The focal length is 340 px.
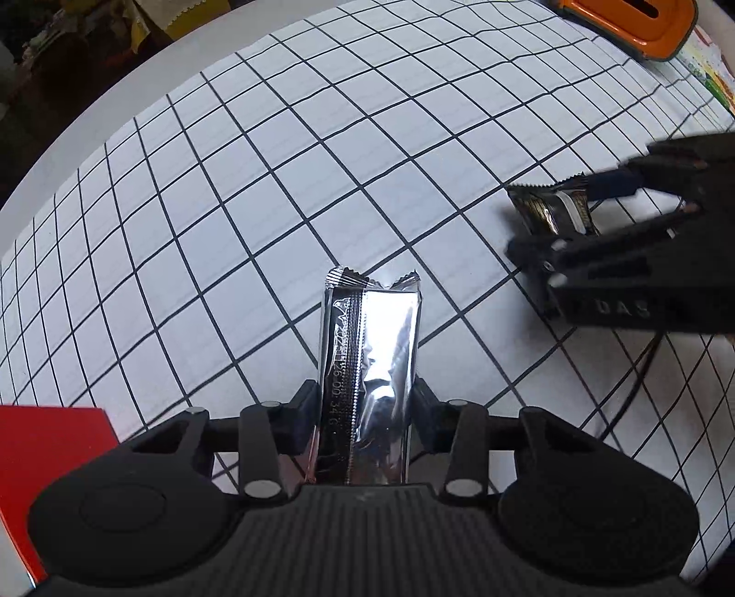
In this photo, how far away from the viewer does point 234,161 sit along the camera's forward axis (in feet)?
0.683

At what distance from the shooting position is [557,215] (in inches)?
6.16

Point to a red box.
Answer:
(46, 441)

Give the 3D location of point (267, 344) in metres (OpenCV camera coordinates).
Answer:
(-0.051, 0.020, 0.177)

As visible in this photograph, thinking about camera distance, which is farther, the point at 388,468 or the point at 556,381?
the point at 556,381

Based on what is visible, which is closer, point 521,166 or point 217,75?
point 521,166

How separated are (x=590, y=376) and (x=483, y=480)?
0.145 m

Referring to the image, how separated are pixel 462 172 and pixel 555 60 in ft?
0.642

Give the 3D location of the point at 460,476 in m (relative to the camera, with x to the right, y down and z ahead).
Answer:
(0.020, 0.035, 0.063)

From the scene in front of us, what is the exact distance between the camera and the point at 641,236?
0.106 m

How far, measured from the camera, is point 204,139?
0.216m

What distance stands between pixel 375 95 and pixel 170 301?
0.650 ft

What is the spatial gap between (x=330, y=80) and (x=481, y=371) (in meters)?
0.230

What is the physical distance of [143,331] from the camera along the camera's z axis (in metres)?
0.183

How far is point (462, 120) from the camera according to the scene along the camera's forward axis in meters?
0.207

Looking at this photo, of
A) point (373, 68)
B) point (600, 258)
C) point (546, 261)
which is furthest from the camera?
point (373, 68)

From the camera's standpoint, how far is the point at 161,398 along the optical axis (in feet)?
0.565

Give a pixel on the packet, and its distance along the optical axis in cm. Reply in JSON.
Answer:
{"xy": [551, 209], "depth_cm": 15.8}

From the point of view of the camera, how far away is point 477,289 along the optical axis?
17.8 cm

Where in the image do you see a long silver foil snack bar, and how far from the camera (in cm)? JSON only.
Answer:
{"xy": [370, 367], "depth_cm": 13.3}
